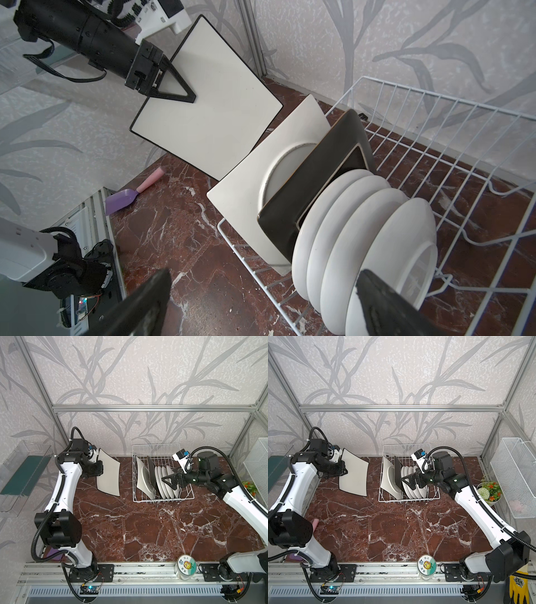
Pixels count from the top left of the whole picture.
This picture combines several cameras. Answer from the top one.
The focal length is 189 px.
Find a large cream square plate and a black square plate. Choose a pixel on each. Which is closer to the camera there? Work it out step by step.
Large cream square plate: at (208, 101), depth ≈ 36.3 cm
Black square plate: at (319, 174), depth ≈ 23.7 cm
Comparison: 23.7 < 36.3
Answer: black square plate
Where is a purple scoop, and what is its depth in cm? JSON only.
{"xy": [127, 197], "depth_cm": 57.5}
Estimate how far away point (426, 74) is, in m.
0.385
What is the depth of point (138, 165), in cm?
69.7
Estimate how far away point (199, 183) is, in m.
0.551
